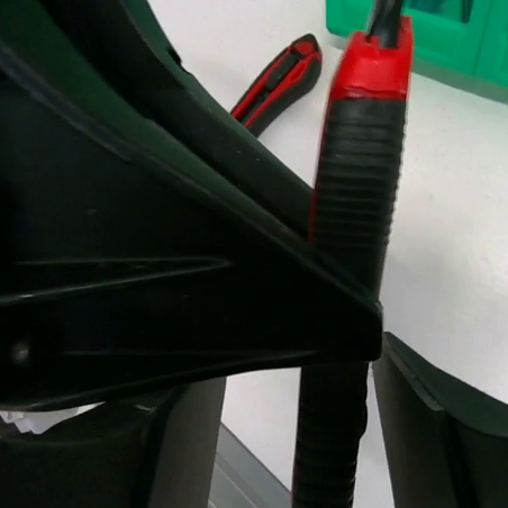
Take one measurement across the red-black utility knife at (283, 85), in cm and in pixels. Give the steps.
True size ≈ 3.9 cm
Edges: (265, 67), (297, 99)
Size in the image = √((297 − 265)² + (99 − 67)²) = 45 px
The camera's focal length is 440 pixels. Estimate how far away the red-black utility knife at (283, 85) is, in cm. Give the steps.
Depth = focal length × true size / size in the image = 440 × 3.9 / 45 = 38.1 cm
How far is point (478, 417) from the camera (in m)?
0.076
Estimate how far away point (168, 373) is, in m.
0.091
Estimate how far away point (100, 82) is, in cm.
7.6
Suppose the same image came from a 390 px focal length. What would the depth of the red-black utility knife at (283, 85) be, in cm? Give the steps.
Depth = focal length × true size / size in the image = 390 × 3.9 / 45 = 33.8 cm
